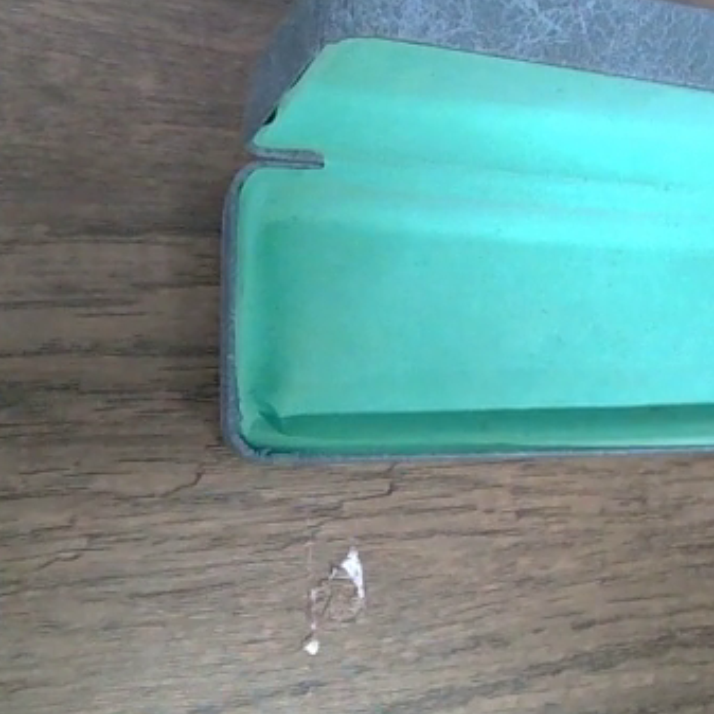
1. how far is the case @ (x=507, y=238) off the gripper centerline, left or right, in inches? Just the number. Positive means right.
+1.4
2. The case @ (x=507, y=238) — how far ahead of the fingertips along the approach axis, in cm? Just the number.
13.2
